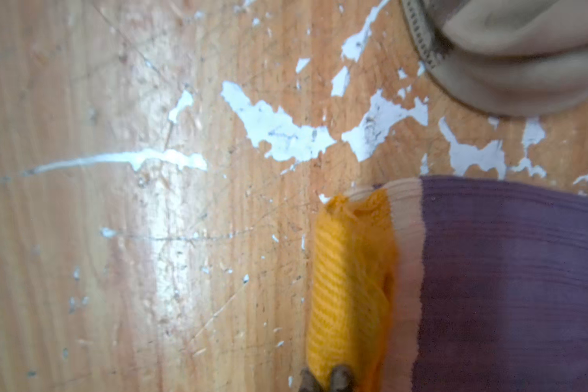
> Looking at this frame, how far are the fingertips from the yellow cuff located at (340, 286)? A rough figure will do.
4 centimetres.
